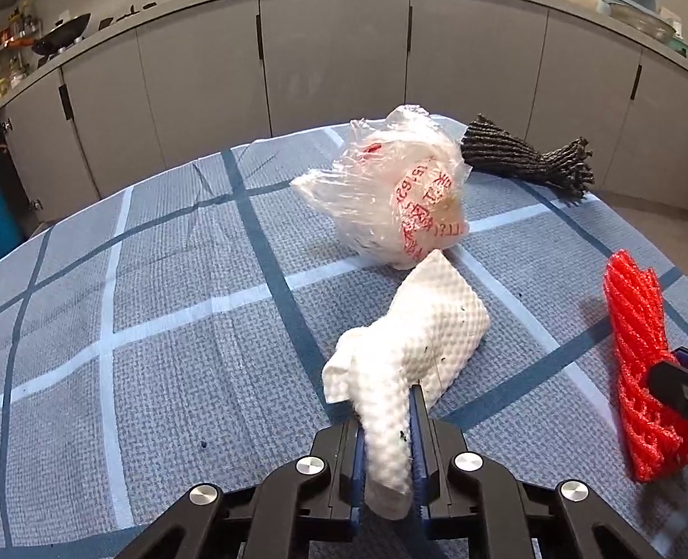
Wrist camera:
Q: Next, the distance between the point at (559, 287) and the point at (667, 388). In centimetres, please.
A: Somewhere around 9.2 centimetres.
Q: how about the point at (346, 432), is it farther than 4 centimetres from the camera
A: yes
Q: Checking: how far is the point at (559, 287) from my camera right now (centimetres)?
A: Roughly 17.4 centimetres from the viewpoint.
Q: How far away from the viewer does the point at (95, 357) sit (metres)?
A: Looks like 0.152 metres.
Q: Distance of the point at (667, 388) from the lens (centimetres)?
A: Its depth is about 9.1 centimetres.
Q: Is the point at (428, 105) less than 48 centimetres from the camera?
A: no
